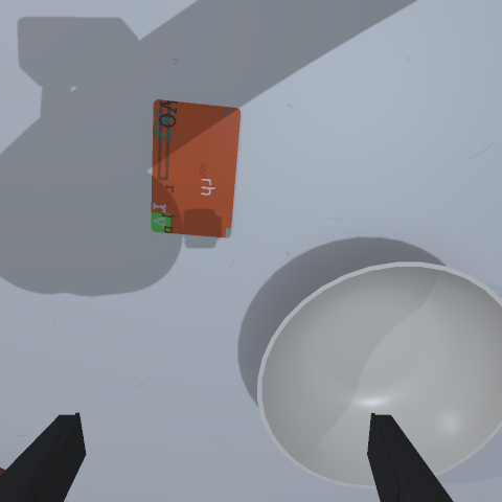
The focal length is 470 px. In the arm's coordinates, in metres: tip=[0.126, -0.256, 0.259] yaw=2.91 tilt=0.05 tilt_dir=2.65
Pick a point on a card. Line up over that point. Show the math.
Card: at (194, 167)
Spot straight below the gripper: (235, 219)
Error right in the picture ≈ -0.027 m
Error up in the picture ≈ 0.035 m
Picture right, in the arm's axes = (cos(yaw), sin(yaw)) = (cos(2.91), sin(2.91)) = (-0.973, 0.230)
Picture up, in the arm's axes = (-sin(yaw), cos(yaw)) = (-0.230, -0.973)
Move = error right · picture right + error up · picture up = -0.027 · (-0.973, 0.230) + 0.035 · (-0.230, -0.973) = (0.018, -0.040) m
New position = tip + move = (0.126, -0.256) + (0.018, -0.040) = (0.144, -0.296) m
Length of the move = √(0.018² + (-0.040)²) = 0.044 m
Lined up before the move (within 0.02 m)? 0.044 ≥ 0.02, so no
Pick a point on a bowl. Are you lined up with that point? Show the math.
Bowl: at (392, 364)
Spot straight below the gripper: (235, 219)
Error right in the picture ≈ 0.119 m
Error up in the picture ≈ -0.117 m
Picture right, in the arm's axes = (cos(yaw), sin(yaw)) = (cos(2.91), sin(2.91)) = (-0.973, 0.230)
Picture up, in the arm's axes = (-sin(yaw), cos(yaw)) = (-0.230, -0.973)
Move = error right · picture right + error up · picture up = 0.119 · (-0.973, 0.230) + (-0.117) · (-0.230, -0.973) = (-0.089, 0.141) m
New position = tip + move = (0.126, -0.256) + (-0.089, 0.141) = (0.037, -0.115) m
Length of the move = √((-0.089)² + 0.141²) = 0.167 m
Lined up (within 0.02 m)? 0.167 ≥ 0.02, so no
